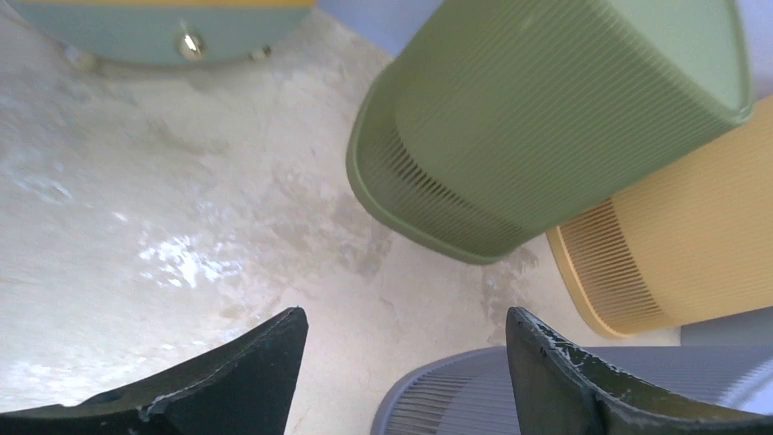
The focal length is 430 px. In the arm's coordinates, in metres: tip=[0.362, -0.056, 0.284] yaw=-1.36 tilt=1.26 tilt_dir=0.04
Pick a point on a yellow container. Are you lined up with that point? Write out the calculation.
Yellow container: pixel (714, 242)
Spot straight below the gripper: (263, 372)
Error right in the picture ≈ 0.389 m
Error up in the picture ≈ 0.132 m
Picture right, in the arm's axes = (cos(yaw), sin(yaw)) = (cos(-1.36), sin(-1.36)) = (0.209, -0.978)
Picture up, in the arm's axes = (-sin(yaw), cos(yaw)) = (0.978, 0.209)
Move = error right × picture right + error up × picture up = 0.389 × (0.209, -0.978) + 0.132 × (0.978, 0.209) = (0.210, -0.353) m
Target = tip + move = (0.362, -0.056) + (0.210, -0.353) = (0.572, -0.409) m
Distance to move = √(0.210² + (-0.353)²) = 0.411 m
Lined up (within 0.02 m)? 0.411 ≥ 0.02, so no
